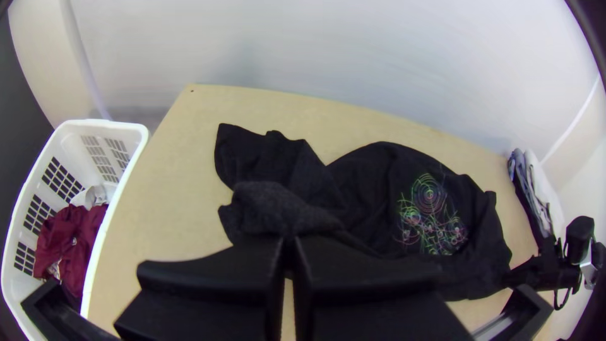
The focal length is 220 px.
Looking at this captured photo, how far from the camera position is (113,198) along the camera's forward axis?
0.892 ft

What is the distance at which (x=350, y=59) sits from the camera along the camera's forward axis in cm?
41.6

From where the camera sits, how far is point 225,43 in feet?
1.32

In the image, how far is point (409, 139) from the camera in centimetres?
40.3

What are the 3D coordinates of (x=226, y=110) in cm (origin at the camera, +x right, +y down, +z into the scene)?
(-11.6, -12.2, 39.0)

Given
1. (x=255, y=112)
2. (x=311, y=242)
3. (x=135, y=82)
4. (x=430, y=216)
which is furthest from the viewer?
(x=135, y=82)

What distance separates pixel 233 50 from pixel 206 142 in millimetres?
236

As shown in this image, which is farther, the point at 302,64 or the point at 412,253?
the point at 302,64

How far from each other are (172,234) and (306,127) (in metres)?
0.28

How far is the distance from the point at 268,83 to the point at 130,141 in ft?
1.14

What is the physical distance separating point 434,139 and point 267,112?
0.38m

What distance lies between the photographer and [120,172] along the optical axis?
48.2 centimetres

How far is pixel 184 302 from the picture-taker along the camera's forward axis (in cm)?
3.8

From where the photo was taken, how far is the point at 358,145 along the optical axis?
1.223ft

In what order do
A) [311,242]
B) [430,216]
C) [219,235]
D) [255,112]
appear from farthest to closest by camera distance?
[255,112] → [430,216] → [219,235] → [311,242]

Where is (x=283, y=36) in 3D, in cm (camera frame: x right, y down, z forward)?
(-0.8, -28.7, 38.9)

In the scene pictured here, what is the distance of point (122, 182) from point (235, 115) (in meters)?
0.24

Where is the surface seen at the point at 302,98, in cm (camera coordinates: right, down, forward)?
(3.1, -15.6, 43.0)

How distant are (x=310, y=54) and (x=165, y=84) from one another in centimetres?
38.9

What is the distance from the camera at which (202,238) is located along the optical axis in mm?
258

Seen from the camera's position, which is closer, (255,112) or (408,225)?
(408,225)

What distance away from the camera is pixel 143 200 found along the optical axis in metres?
0.27

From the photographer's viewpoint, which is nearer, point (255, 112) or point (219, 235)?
point (219, 235)
